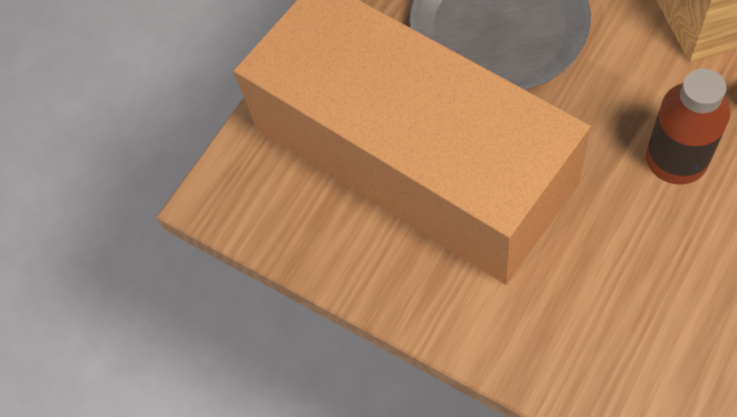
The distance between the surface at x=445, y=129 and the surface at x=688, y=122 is 17.9 centimeters.
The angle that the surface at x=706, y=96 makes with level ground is 0 deg.
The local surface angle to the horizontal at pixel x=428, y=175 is 0 deg.
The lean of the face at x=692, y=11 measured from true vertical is 0 deg.
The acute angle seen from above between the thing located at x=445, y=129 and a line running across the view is 37 deg.
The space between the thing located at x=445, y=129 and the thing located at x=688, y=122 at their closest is 5.8 centimeters.
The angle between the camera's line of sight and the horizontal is 64 deg.
